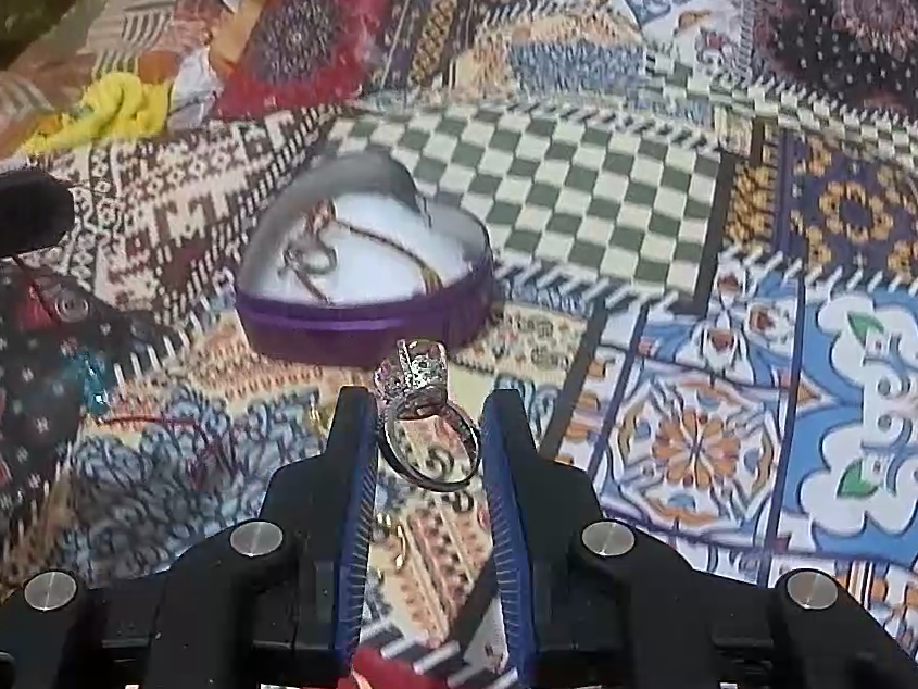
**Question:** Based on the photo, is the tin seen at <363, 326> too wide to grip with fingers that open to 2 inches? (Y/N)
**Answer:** Y

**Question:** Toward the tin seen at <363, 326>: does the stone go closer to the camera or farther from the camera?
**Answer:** farther

